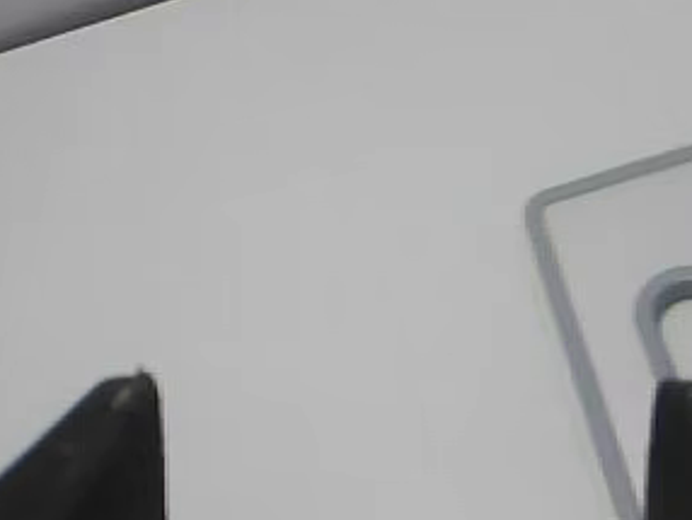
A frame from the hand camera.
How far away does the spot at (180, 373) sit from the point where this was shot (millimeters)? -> ~497 millimeters
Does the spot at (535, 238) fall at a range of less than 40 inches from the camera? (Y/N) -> Y
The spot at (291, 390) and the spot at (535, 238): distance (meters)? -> ~0.115 meters
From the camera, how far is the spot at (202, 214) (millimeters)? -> ~548 millimeters
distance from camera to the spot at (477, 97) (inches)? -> ~21.3 inches
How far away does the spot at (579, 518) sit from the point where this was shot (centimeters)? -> ~40.8 centimeters
